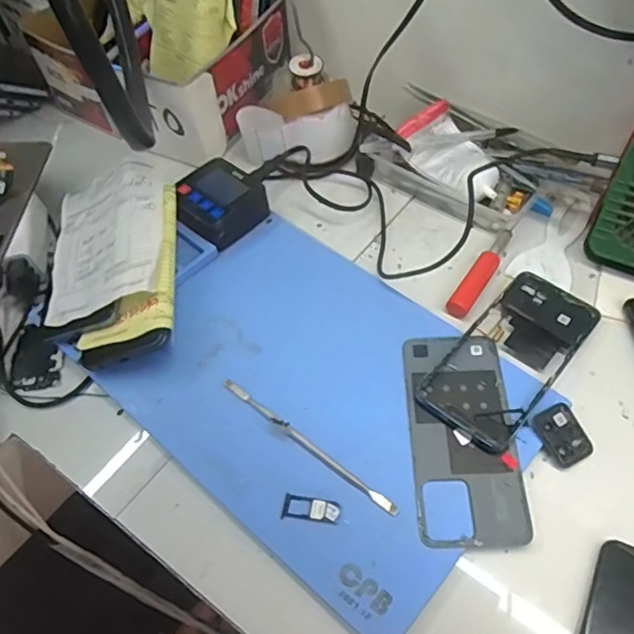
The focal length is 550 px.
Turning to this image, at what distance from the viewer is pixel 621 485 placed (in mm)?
360

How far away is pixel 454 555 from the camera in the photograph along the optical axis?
1.106ft

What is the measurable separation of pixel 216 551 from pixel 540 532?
0.214m

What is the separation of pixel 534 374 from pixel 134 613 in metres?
0.544

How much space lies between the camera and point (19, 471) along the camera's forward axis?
442 millimetres

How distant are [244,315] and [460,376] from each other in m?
0.182

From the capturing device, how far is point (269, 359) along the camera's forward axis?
0.438 metres

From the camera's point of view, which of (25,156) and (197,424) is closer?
(197,424)

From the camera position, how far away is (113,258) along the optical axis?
0.446 meters

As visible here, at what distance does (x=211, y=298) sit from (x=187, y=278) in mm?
29

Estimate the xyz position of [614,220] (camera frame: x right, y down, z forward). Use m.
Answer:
(0.238, -0.076, 0.437)

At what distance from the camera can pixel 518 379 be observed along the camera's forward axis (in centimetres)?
40.9

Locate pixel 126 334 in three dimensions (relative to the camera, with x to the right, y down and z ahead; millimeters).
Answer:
(-142, 14, 418)

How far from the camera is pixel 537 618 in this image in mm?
315

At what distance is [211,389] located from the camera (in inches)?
16.46

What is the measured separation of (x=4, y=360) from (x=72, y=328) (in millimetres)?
67

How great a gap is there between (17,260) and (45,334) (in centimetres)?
7.4

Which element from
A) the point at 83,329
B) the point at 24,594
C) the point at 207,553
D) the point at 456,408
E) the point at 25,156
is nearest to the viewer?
the point at 207,553

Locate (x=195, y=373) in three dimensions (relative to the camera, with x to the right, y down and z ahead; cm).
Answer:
(-9.4, 4.4, 42.9)

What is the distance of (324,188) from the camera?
54.4 cm

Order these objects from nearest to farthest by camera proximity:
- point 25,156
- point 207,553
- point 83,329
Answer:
point 207,553 → point 83,329 → point 25,156

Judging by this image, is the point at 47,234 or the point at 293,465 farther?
the point at 47,234
